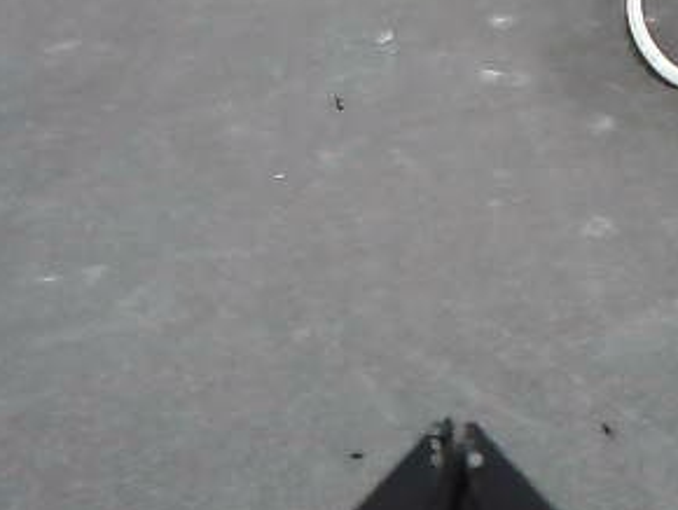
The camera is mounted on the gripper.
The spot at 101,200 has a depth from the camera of 0.473 m.
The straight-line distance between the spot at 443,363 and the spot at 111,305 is 0.132 m.
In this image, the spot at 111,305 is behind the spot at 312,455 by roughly 0.085 m.
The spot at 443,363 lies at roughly 0.342 m from the camera.
